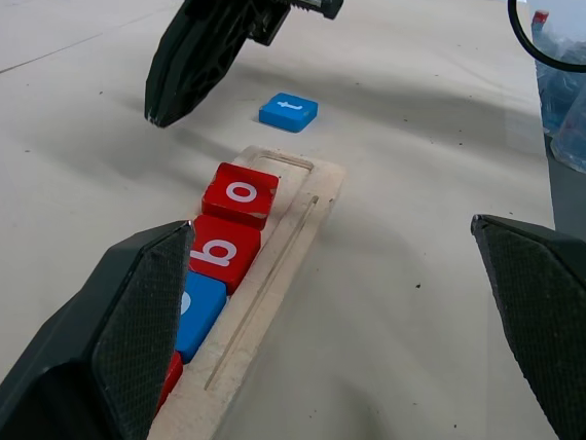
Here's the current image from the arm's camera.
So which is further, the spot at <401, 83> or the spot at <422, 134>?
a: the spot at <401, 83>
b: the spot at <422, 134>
a: the spot at <401, 83>
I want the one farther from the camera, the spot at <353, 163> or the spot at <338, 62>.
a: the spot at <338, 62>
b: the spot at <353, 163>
a: the spot at <338, 62>
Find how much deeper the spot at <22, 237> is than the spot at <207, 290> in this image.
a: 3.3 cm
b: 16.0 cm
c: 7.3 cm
a: 3.3 cm
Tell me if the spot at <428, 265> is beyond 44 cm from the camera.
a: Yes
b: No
b: No
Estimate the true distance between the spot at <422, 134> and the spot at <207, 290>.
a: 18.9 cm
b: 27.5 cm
a: 18.9 cm
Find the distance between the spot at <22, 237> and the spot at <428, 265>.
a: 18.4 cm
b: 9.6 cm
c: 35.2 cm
a: 18.4 cm
